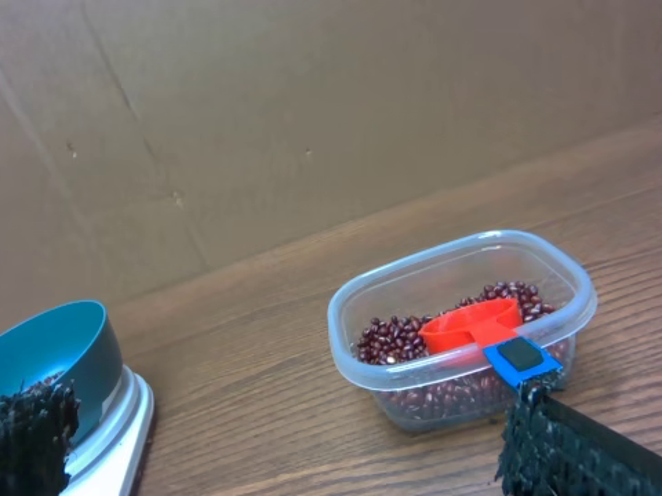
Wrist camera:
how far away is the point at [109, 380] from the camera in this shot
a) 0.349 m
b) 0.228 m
a) 0.349 m
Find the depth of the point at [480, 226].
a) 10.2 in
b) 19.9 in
b) 19.9 in
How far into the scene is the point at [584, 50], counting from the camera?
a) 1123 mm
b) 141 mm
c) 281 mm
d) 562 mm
d) 562 mm
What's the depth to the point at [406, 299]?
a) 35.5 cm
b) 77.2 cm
a) 35.5 cm
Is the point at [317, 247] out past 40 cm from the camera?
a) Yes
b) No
a) Yes
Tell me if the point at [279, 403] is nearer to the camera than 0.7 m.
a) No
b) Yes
b) Yes
